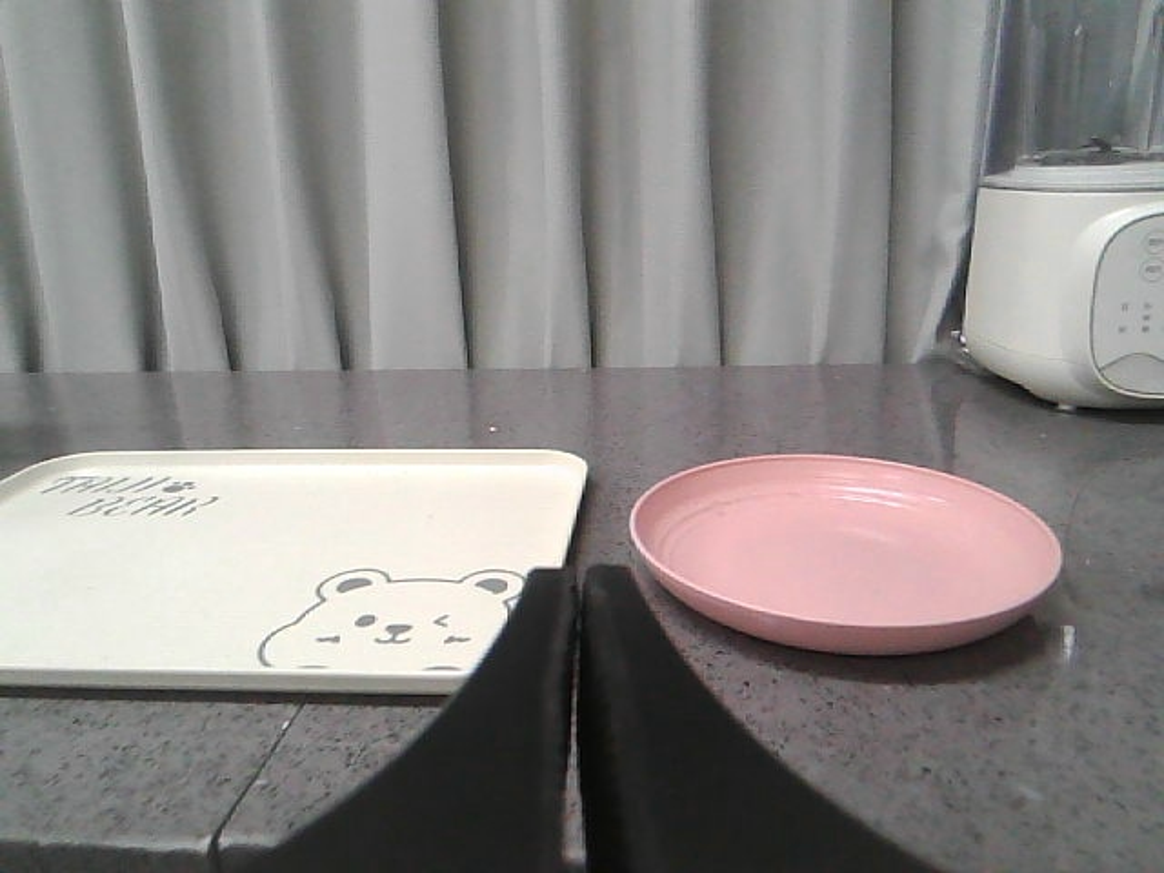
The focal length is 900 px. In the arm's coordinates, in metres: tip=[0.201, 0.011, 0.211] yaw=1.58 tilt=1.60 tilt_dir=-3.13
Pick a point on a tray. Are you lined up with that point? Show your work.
Tray: at (264, 571)
Spot straight below the gripper: below the picture
Error right in the picture ≈ -0.164 m
Error up in the picture ≈ 0.309 m
Picture right, in the arm's axes = (cos(yaw), sin(yaw)) = (cos(1.58), sin(1.58)) = (-0.009, 1.000)
Picture up, in the arm's axes = (-sin(yaw), cos(yaw)) = (-1.000, -0.009)
Move = error right × picture right + error up × picture up = -0.164 × (-0.009, 1.000) + 0.309 × (-1.000, -0.009) = (-0.308, -0.167) m
Target = tip + move = (0.201, 0.011) + (-0.308, -0.167) = (-0.107, -0.156) m
Length of the move = √((-0.308)² + (-0.167)²) = 0.350 m
Lined up (within 0.02 m)? 0.350 ≥ 0.02, so no
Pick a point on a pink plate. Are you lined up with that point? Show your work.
Pink plate: at (826, 553)
Spot straight below the gripper: below the picture
Error right in the picture ≈ 0.122 m
Error up in the picture ≈ 0.299 m
Picture right, in the arm's axes = (cos(yaw), sin(yaw)) = (cos(1.58), sin(1.58)) = (-0.009, 1.000)
Picture up, in the arm's axes = (-sin(yaw), cos(yaw)) = (-1.000, -0.009)
Move = error right × picture right + error up × picture up = 0.122 × (-0.009, 1.000) + 0.299 × (-1.000, -0.009) = (-0.300, 0.119) m
Target = tip + move = (0.201, 0.011) + (-0.300, 0.119) = (-0.099, 0.130) m
Length of the move = √((-0.300)² + 0.119²) = 0.323 m
Lined up (within 0.02 m)? 0.323 ≥ 0.02, so no
